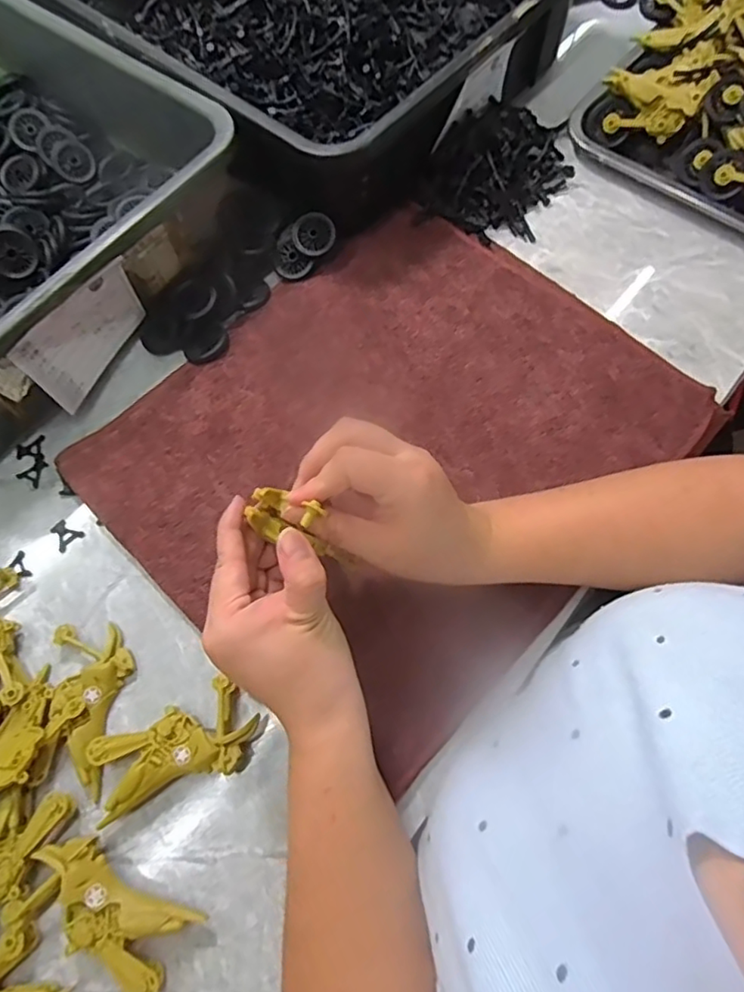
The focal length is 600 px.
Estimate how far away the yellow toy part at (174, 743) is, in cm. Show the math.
Endpoints: (103, 807), (259, 725)
Actual span ≈ 11.0 cm
Span in the image = √((259 - 103)² + (807 - 725)²) = 176 px
Distance = focal length · actual span / span in the image = 600 · 11.0 / 176 = 37.5 cm
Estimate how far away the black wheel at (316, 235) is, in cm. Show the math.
Endpoints: (313, 212), (313, 258)
Actual span ≈ 3.9 cm
Span in the image = 258 - 212 = 46 px
Distance = focal length · actual span / span in the image = 600 · 3.9 / 46 = 50.9 cm
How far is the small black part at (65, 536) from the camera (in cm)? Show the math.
Endpoints: (59, 551), (84, 532)
Actual span ≈ 2.3 cm
Span in the image = √((84 - 59)² + (551 - 532)²) = 31 px
Distance = focal length · actual span / span in the image = 600 · 2.3 / 31 = 44.5 cm
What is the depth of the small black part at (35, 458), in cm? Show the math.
Endpoints: (35, 438), (35, 489)
Actual span ≈ 4.0 cm
Span in the image = 489 - 438 = 51 px
Distance = focal length · actual span / span in the image = 600 · 4.0 / 51 = 47.1 cm
